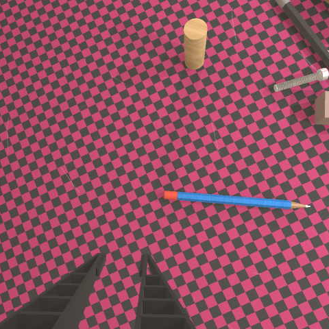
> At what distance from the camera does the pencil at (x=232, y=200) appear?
0.283 metres
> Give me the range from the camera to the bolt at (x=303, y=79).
0.294 metres
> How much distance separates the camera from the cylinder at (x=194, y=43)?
0.266 metres
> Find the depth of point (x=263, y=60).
0.311 metres
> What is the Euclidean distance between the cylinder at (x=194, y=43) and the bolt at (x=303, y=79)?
0.123 metres
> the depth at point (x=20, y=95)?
0.331 metres
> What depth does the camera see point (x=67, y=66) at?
0.331 metres
